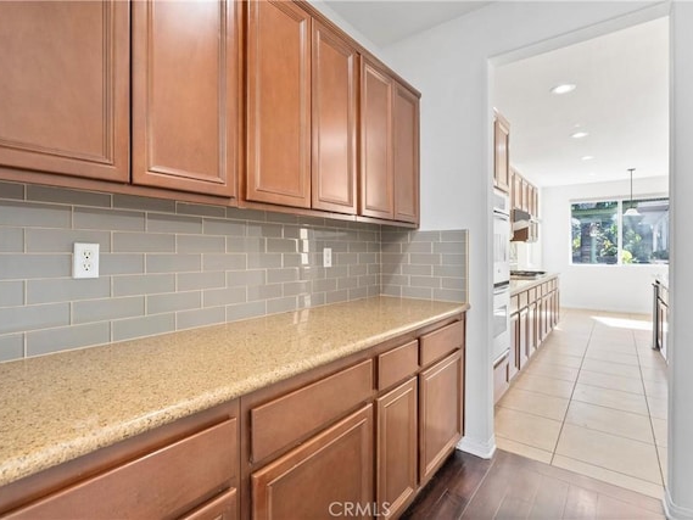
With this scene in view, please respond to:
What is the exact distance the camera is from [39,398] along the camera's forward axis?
2.45 feet

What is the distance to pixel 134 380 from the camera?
862mm

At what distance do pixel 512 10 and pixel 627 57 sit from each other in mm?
1282

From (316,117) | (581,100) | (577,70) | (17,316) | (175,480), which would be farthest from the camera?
(581,100)

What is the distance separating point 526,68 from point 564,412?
2657 millimetres

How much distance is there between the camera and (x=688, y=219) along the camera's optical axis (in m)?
1.57

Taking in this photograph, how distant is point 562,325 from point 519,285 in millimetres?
3199

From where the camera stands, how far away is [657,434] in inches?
95.4

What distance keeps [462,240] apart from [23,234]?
6.67 feet

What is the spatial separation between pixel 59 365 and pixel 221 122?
2.87 feet

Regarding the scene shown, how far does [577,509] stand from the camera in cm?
172

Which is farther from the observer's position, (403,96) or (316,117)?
(403,96)

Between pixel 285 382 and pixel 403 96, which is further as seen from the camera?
pixel 403 96

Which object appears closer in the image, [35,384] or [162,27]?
[35,384]

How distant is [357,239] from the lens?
2315 mm

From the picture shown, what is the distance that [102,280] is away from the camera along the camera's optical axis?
115cm

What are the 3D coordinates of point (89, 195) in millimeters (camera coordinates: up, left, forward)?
(210, 835, 1118)

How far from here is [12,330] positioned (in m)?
0.97

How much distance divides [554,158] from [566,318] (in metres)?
2.86

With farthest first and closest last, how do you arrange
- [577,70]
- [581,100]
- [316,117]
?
[581,100], [577,70], [316,117]

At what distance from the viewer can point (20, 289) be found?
38.7 inches

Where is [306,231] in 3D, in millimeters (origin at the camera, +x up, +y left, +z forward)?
(155, 224, 1940)

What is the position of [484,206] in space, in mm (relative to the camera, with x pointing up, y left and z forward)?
(317, -810, 2126)
